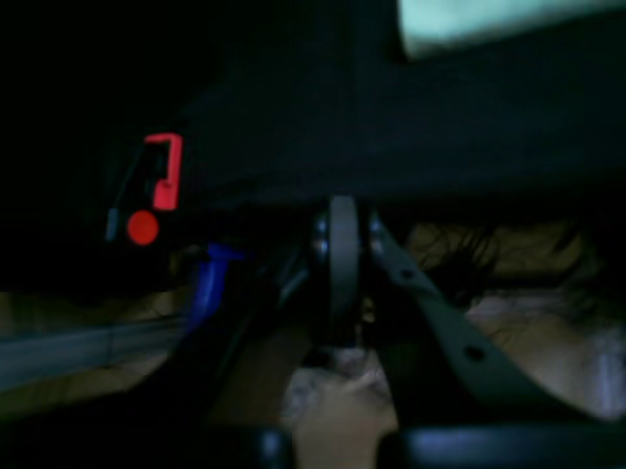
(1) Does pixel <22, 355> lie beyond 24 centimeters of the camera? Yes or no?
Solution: yes
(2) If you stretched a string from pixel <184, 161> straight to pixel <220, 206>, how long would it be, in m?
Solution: 0.049 meters
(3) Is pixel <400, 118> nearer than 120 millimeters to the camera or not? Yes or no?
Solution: no
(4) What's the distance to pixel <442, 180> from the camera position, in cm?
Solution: 19.5 centimeters
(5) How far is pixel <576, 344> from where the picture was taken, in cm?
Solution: 74.0 centimeters
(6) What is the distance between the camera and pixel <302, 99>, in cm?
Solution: 23.5 centimeters
